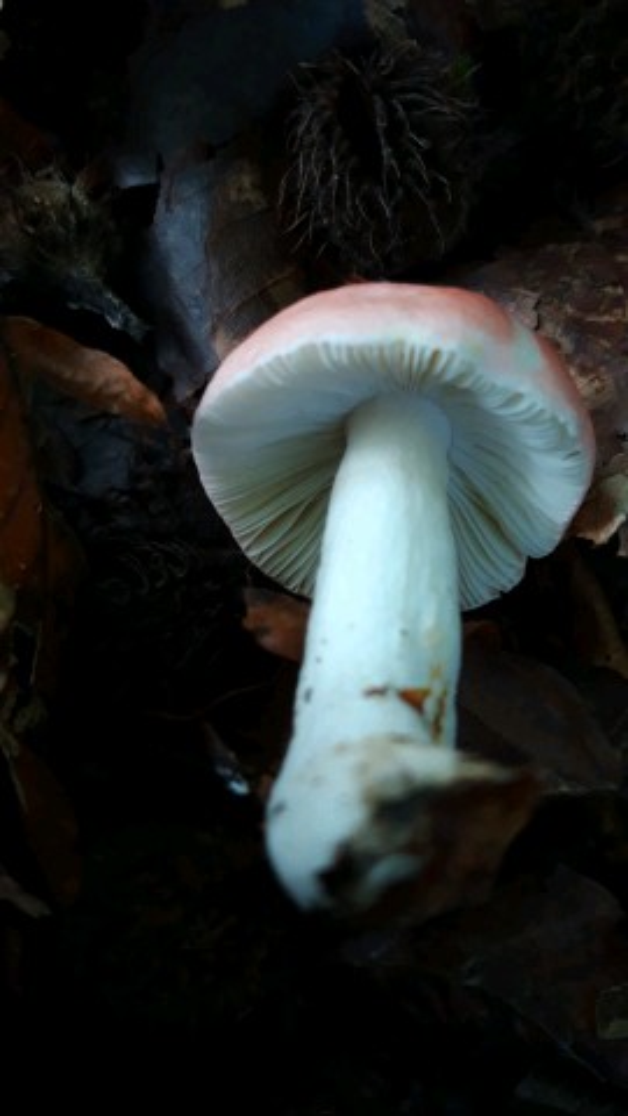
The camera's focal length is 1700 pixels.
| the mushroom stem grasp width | 1.7 cm. |
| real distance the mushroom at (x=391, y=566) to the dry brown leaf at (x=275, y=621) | 3.5 cm. |
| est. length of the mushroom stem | 5.9 cm. |
